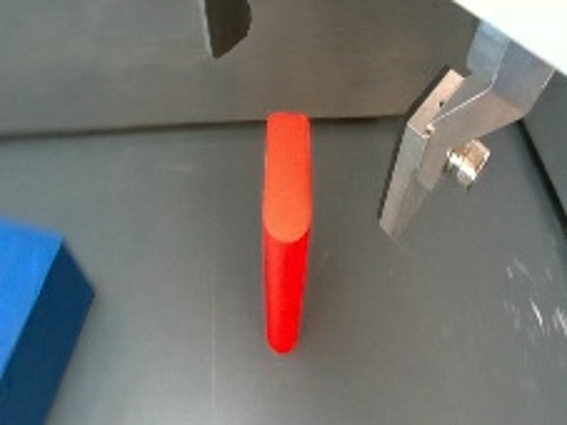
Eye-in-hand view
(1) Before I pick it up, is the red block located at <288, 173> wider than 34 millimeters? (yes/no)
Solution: No
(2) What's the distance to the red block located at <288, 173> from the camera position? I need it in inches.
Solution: 6.7 inches
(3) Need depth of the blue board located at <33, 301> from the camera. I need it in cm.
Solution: 19.3 centimeters
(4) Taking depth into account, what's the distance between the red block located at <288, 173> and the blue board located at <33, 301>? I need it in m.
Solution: 0.138 meters
